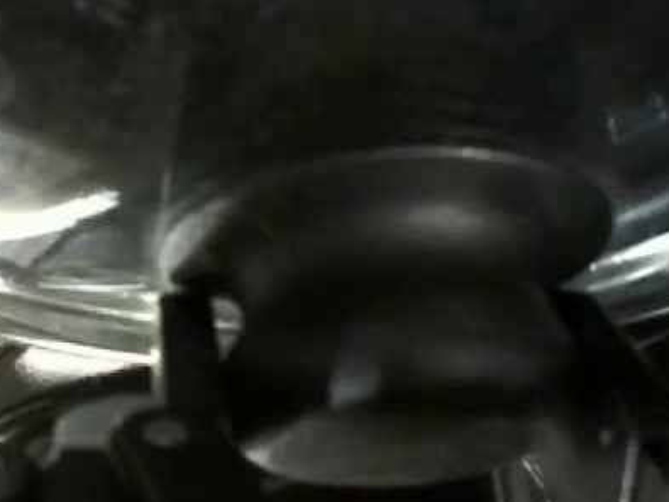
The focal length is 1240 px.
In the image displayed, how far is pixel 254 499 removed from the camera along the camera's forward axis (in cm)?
10.8

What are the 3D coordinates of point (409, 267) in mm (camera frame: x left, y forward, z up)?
(-9, 161, -2)

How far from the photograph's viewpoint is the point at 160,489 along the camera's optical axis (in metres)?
0.114

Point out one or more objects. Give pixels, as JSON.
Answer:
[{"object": "lid", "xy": [85, 53]}]

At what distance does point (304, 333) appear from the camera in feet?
0.513

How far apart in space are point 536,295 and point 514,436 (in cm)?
1.8

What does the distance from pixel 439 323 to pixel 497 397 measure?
1.1 centimetres

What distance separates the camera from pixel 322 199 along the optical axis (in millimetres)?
166

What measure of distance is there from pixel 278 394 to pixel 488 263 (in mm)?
32

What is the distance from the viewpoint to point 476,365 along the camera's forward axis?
15.3cm

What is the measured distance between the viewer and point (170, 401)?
0.133 metres

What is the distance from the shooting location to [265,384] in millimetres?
157

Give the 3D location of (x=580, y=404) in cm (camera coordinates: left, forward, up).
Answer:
(-2.9, 15.6, -1.9)

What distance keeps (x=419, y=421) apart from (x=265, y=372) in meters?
0.020

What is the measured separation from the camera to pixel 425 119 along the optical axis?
168 mm
